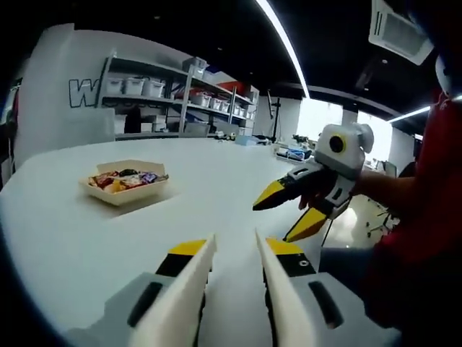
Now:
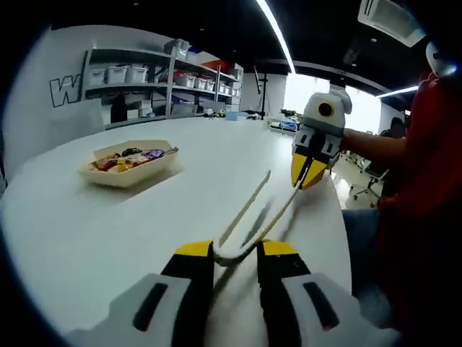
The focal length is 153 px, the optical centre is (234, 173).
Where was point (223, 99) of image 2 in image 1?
[237, 121]
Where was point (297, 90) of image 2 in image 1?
[310, 115]
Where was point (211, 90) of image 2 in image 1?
[225, 111]
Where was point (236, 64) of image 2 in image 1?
[252, 87]
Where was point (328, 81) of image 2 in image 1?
[340, 106]
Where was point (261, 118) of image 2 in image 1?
[272, 143]
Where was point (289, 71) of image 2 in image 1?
[304, 95]
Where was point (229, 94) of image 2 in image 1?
[244, 116]
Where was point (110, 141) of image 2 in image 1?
[116, 155]
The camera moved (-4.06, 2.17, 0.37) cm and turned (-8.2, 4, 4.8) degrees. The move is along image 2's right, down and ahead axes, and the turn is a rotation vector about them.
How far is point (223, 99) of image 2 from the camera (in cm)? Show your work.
In image 1: (237, 121)
Lens distortion: too large to triangulate
Depth ≈ 428.6 cm
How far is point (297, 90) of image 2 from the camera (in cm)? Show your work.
In image 1: (310, 115)
Lens distortion: too large to triangulate
Depth ≈ 467.9 cm
